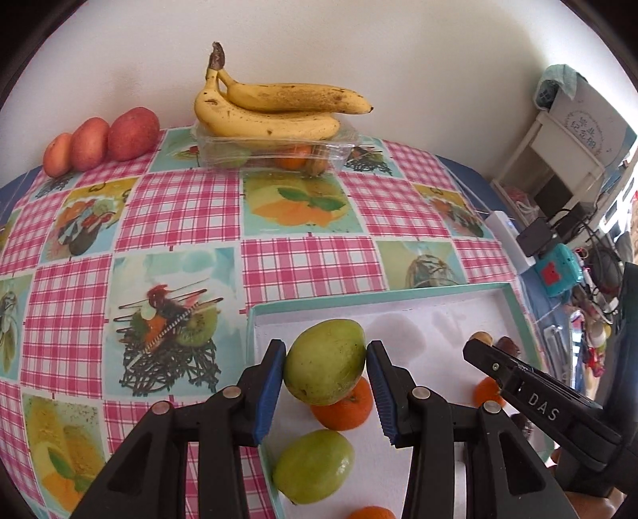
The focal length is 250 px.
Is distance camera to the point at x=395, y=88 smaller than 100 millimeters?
nope

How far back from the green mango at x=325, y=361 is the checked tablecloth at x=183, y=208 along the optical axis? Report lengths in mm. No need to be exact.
97

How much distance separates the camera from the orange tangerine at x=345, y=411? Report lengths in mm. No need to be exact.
125

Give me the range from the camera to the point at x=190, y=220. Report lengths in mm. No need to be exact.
193

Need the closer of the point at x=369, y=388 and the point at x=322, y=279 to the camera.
point at x=369, y=388

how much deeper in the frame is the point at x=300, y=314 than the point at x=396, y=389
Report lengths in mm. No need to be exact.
93

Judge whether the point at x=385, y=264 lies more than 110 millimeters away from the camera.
yep

